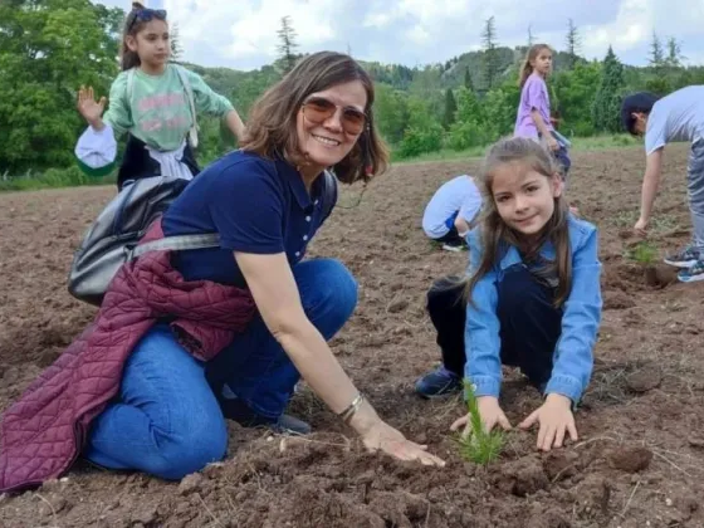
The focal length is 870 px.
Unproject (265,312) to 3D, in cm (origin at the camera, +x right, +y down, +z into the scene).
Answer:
(-25, 14, 258)

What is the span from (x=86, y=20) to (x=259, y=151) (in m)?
37.6

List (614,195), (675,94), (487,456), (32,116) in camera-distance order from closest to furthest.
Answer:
(487,456) → (675,94) → (614,195) → (32,116)

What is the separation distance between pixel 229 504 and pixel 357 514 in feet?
1.24

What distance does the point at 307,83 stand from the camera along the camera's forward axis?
2661 mm

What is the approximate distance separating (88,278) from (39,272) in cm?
436

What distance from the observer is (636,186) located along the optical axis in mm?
9810

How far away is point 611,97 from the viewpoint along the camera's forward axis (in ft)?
107

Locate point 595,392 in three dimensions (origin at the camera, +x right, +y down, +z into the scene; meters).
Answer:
(0.87, 0.46, 3.11)

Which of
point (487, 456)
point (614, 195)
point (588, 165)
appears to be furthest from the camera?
point (588, 165)

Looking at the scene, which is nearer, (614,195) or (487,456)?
(487,456)

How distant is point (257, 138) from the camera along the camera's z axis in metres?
2.68

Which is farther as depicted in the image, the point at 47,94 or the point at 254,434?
the point at 47,94

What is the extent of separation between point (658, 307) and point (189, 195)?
291 cm

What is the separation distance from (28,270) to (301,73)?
17.3 ft

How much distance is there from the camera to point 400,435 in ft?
8.53

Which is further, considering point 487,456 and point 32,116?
point 32,116

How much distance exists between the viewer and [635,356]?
3.64 meters

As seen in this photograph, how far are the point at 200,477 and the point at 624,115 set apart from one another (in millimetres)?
4461

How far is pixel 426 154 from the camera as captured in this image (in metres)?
27.9

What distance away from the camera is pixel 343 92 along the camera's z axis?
267 cm

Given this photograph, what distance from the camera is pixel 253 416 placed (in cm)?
318

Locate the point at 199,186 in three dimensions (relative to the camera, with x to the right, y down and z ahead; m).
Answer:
(-0.47, -0.24, 2.71)
